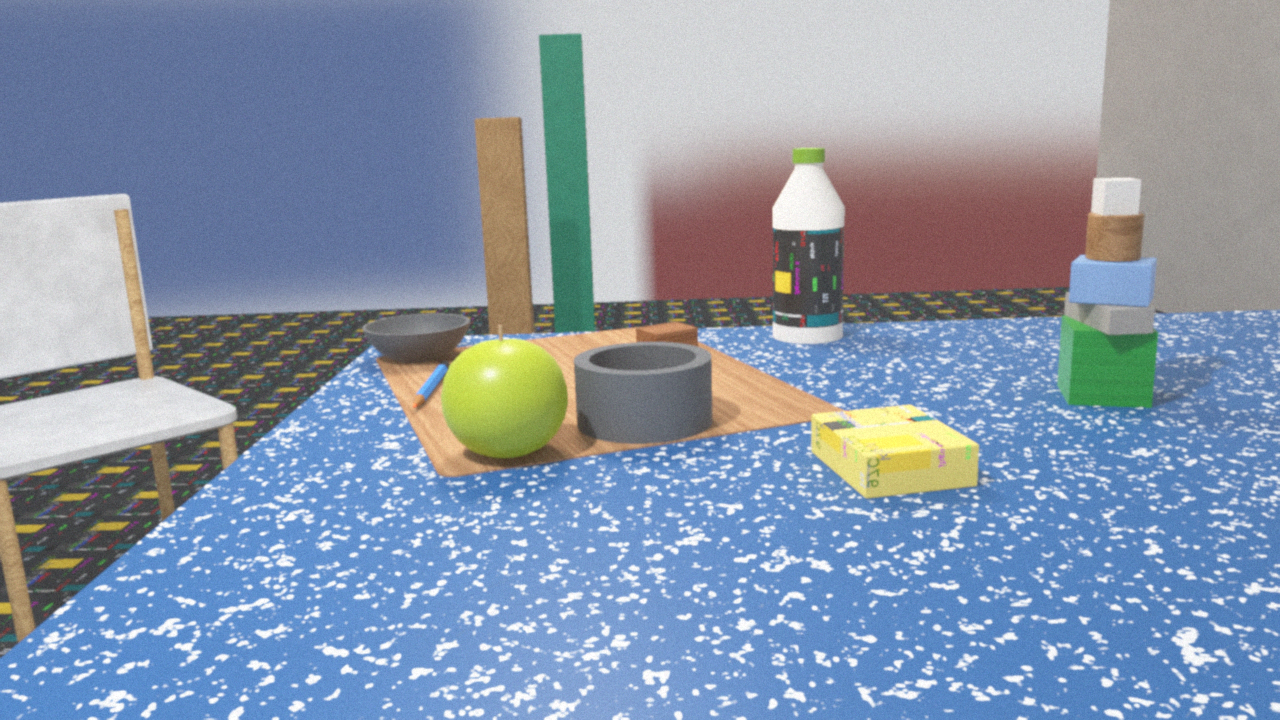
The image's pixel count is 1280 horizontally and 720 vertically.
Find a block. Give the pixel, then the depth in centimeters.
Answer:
[1113,282], 70.3 centimeters

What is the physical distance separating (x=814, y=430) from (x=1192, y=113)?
4523 millimetres

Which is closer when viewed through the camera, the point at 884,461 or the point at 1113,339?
the point at 884,461

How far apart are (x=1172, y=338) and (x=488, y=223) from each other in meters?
1.935

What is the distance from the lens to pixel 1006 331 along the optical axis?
3.170 feet

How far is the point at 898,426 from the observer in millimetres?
606

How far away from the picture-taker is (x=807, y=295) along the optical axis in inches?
36.75

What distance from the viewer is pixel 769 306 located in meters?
5.116

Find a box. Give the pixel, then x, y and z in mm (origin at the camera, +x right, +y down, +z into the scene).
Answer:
(894, 451), at (144, 52, 562)

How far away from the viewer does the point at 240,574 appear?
0.496 meters

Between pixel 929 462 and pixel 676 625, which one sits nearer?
pixel 676 625

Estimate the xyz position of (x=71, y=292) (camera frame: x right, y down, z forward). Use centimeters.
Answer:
(-114.7, -13.6, 201.0)

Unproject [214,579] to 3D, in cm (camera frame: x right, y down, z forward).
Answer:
(-21.0, 10.8, 49.1)

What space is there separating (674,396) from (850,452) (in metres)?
0.134

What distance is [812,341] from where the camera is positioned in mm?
944

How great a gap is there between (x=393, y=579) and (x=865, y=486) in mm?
261

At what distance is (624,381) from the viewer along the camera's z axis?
0.659 meters

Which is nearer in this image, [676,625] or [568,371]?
[676,625]

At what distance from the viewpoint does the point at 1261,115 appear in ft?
12.751
